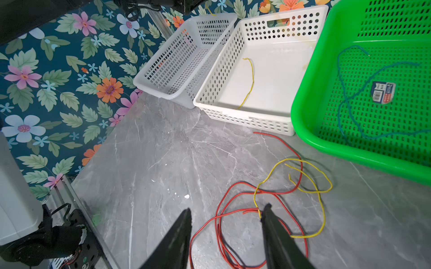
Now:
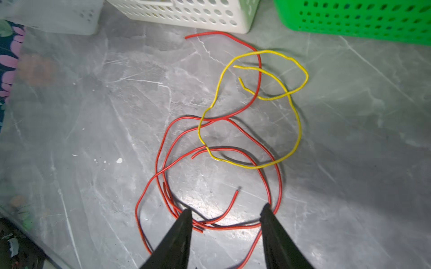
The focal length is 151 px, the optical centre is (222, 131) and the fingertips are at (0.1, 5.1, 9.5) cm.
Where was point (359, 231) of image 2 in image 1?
out of view
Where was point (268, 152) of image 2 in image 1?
[300, 227]
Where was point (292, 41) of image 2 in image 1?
[323, 159]
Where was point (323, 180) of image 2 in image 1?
[338, 263]
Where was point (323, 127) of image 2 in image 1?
[340, 222]
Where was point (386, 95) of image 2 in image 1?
[384, 215]
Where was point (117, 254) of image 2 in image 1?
out of view
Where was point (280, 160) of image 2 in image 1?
[308, 236]
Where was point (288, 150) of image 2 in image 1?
[314, 231]
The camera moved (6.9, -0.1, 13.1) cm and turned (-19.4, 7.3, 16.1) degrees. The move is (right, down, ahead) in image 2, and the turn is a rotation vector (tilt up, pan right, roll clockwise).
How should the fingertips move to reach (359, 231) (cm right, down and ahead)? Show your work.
Same point in image 1: out of view, so can't triangulate
Depth by eye ≈ 14.1 cm
Right of the camera ≈ 12.8 cm
Down from the camera ≈ 8.8 cm
Offset = (right, down, depth) − fingertips = (12.8, 8.8, 14.1) − (0.1, 5.1, 9.5) = (12.7, 3.7, 4.6) cm
Would the fingertips close on that exact spot? no
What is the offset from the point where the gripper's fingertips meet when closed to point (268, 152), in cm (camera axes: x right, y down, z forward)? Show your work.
Same point in image 1: (300, 227)
Lens distortion: small
Corrected for the turn = (300, 227) rotated by (19.4, -7.3, -16.1) degrees = (283, 146)
Shift in x = 283 − 268 = 15 px
Pixels from centre = 283 − 222 = 61 px
Depth = (focal length × move right − pixels from centre × move ahead) / shift = (151 × 6.9 − 61 × 13.1) / 15 = (1041.9 − 799.1) / 15 = 242.8 / 15 = 16.2 cm
Right of the camera = (x − centre x) × depth / focal length = (268 − 222) × 16.2 / 151 = 4.9 cm
Down from the camera = (y − centre y) × depth / focal length = (152 − 131) × 16.2 / 151 = 2.3 cm
Offset = (right, down, depth) − fingertips = (4.9, 2.3, 16.2) − (0.1, 5.1, 9.5) = (4.8, -2.8, 6.7) cm
Would the fingertips close on that exact spot? no
